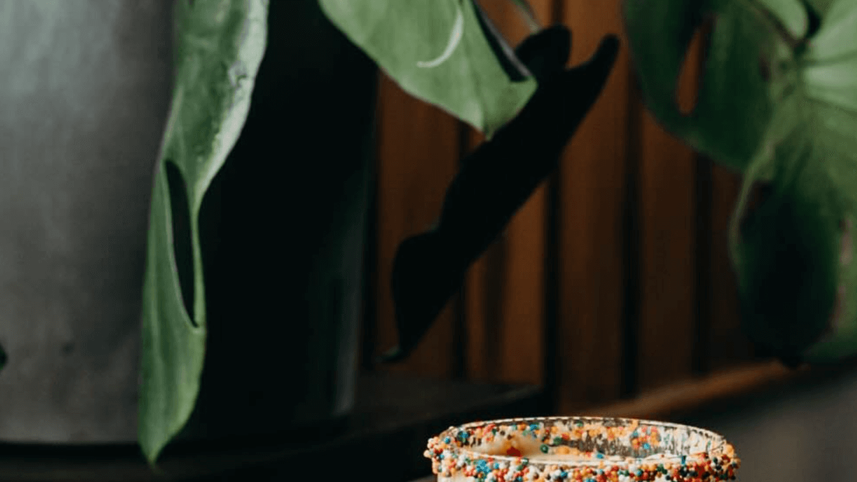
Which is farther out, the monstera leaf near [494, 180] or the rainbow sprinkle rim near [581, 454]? Between the rainbow sprinkle rim near [581, 454] and the monstera leaf near [494, 180], the one that lies farther from the camera is the monstera leaf.
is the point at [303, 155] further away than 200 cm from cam no
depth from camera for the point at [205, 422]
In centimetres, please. Along the camera's viewing axis, the point at [205, 422] is 109.8 cm out.
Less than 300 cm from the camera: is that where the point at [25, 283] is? yes
